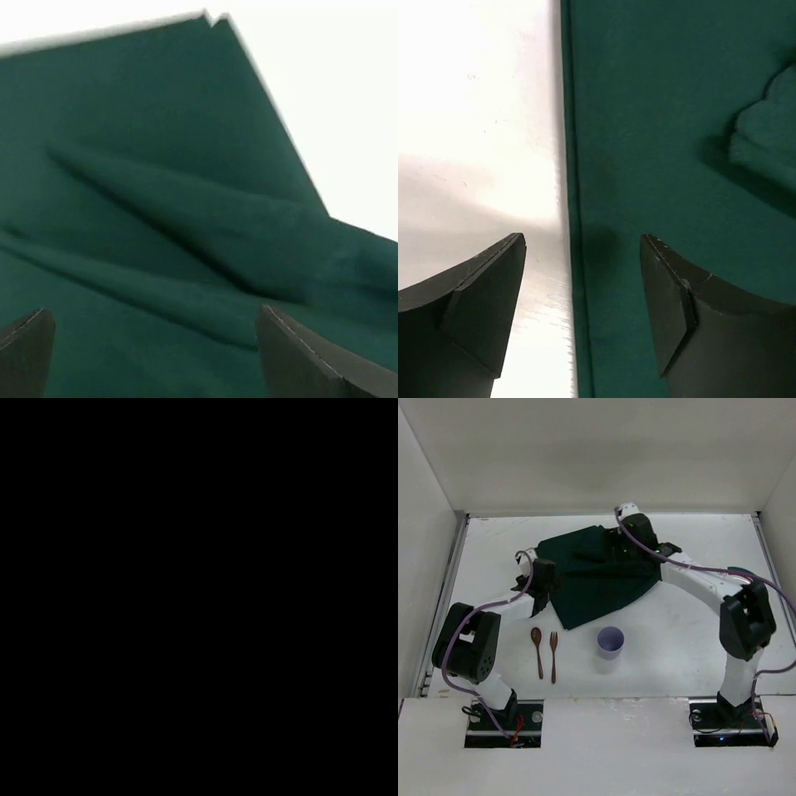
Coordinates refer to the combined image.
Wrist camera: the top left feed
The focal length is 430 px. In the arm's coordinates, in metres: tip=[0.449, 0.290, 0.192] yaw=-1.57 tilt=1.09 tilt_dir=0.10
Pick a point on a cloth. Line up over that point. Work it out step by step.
Cloth: at (113, 355)
Where the gripper would land: (201, 332)
Error right in the picture ≈ -0.062 m
Error up in the picture ≈ -0.014 m
Picture right, in the arm's axes = (cos(yaw), sin(yaw)) = (cos(-1.57), sin(-1.57)) = (0.001, -1.000)
Picture up, in the arm's axes = (-sin(yaw), cos(yaw)) = (1.000, 0.001)
Move = error right × picture right + error up × picture up = -0.062 × (0.001, -1.000) + (-0.014) × (1.000, 0.001) = (-0.014, 0.062) m
Goal = tip + move = (0.449, 0.290) + (-0.014, 0.062) = (0.435, 0.352) m
Distance to move = √((-0.014)² + 0.062²) = 0.064 m
Lined up before the move (within 0.02 m)? 0.064 ≥ 0.02, so no
